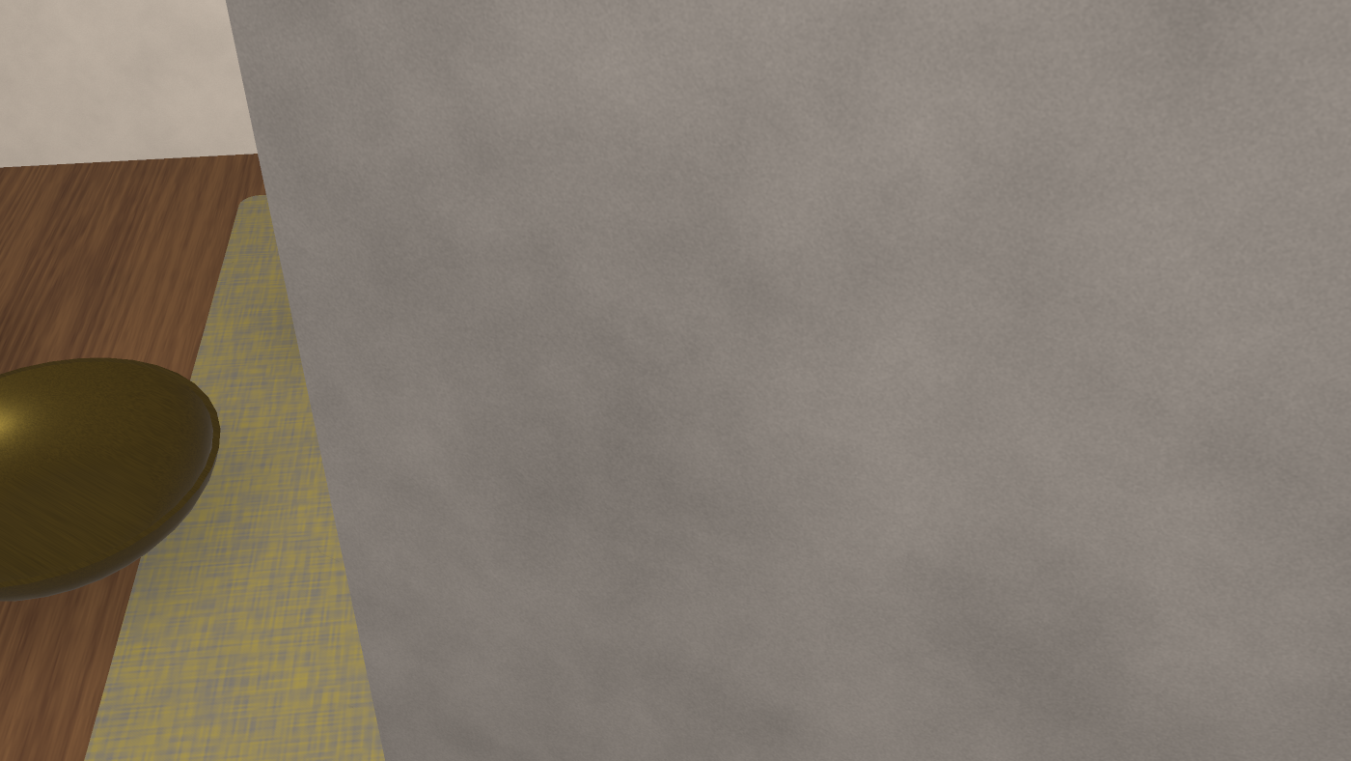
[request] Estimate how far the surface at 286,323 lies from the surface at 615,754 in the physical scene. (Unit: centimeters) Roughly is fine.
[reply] 40 centimeters
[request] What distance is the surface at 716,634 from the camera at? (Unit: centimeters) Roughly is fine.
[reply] 31 centimeters
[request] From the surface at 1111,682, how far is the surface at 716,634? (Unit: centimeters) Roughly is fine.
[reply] 9 centimeters
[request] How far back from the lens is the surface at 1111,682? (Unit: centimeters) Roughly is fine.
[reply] 27 centimeters
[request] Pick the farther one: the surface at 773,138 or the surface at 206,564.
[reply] the surface at 206,564
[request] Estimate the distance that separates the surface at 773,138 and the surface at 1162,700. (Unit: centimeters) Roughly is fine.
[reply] 14 centimeters
